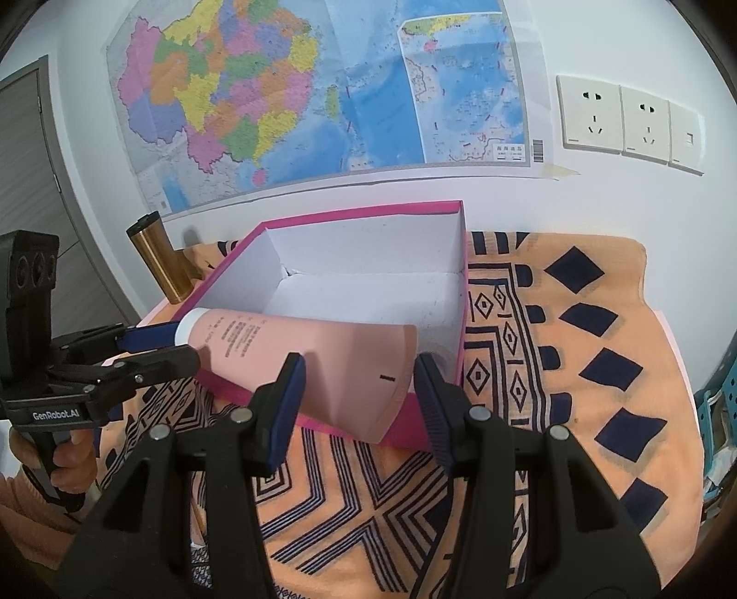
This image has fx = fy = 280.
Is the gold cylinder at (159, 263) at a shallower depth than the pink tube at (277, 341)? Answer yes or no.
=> No
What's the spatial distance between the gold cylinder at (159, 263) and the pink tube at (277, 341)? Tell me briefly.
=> 502 mm
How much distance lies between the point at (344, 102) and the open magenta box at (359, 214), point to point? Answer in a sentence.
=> It's about 154 mm.
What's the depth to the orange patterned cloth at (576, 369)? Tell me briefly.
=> Close to 211 mm.
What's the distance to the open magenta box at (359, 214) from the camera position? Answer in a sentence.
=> It's 351 mm away.
